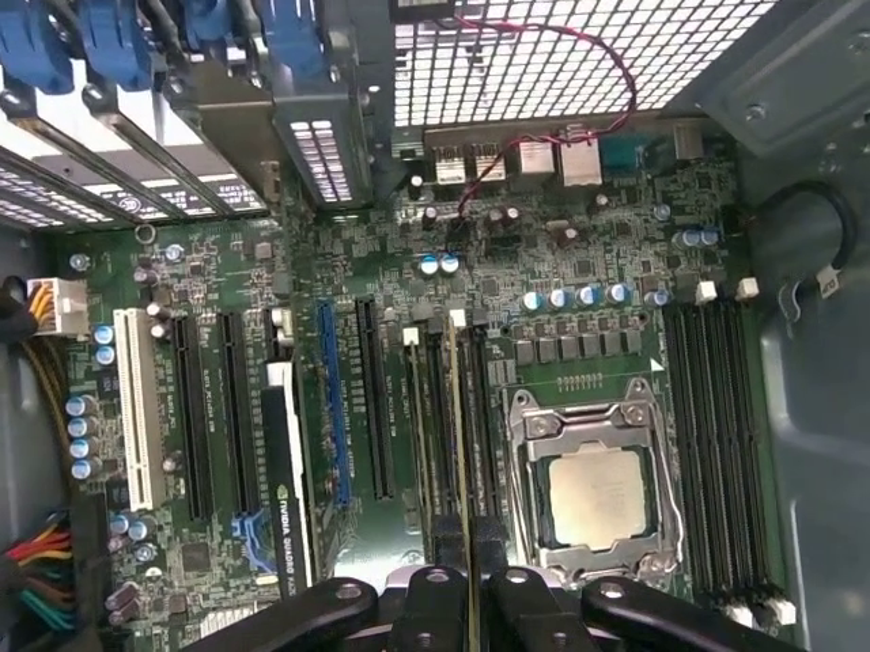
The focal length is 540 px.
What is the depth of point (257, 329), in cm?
24.4
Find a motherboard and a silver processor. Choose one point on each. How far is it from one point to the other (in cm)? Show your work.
Motherboard: at (245, 273), depth ≈ 24.4 cm
Silver processor: at (593, 497), depth ≈ 24.4 cm
Difference in the image plane ≈ 18.8 cm
Depth difference = 24.4 − 24.4 = 0.0 cm
Distance = √(difference in the image plane² + depth difference²) = √(18.8² + 0.0²) = 18.8 cm
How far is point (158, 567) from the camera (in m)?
0.237
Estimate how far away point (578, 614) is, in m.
0.100
